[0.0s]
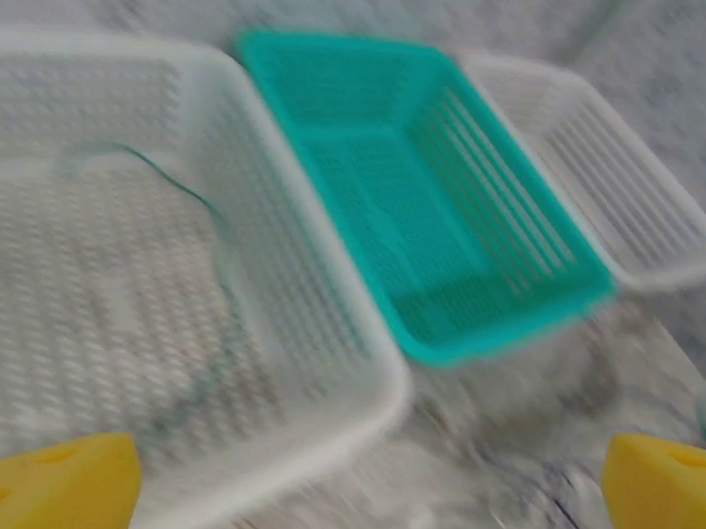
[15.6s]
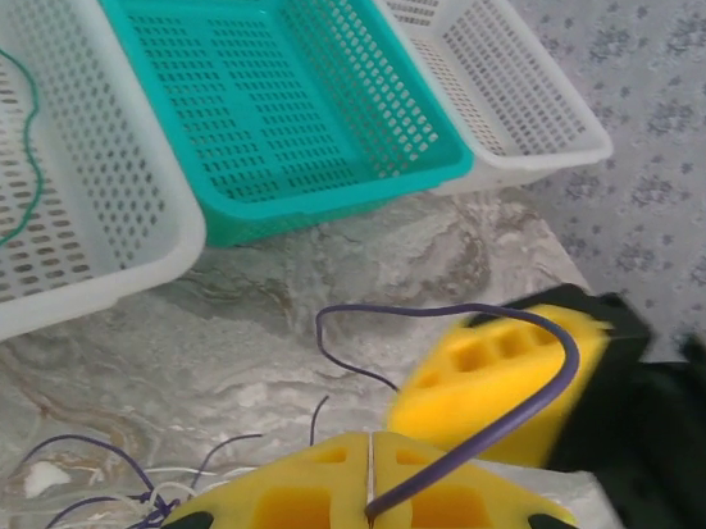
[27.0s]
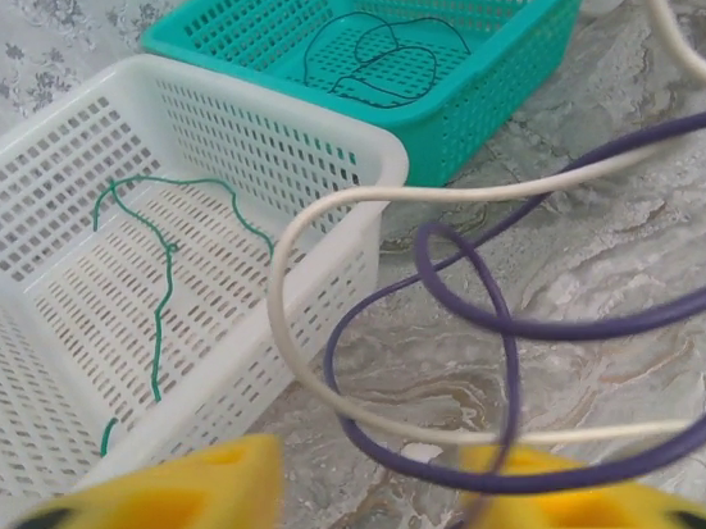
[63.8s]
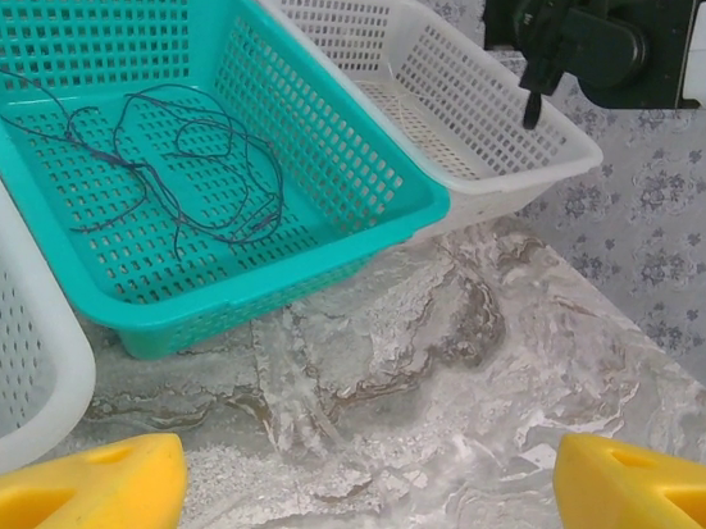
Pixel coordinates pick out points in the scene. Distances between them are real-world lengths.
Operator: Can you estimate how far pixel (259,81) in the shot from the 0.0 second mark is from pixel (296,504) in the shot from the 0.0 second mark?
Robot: 335 mm.
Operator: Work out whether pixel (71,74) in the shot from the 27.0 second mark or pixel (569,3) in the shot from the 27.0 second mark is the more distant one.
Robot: Pixel (71,74) in the shot from the 27.0 second mark.
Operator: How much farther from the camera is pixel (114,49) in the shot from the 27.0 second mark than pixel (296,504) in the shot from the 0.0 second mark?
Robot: 135 mm.
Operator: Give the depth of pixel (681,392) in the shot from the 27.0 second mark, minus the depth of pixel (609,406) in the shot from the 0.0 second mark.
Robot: -269 mm.
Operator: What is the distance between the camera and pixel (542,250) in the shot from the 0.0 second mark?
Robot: 506 mm.
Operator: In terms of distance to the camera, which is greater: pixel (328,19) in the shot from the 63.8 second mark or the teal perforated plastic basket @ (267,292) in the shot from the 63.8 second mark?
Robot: Pixel (328,19) in the shot from the 63.8 second mark.
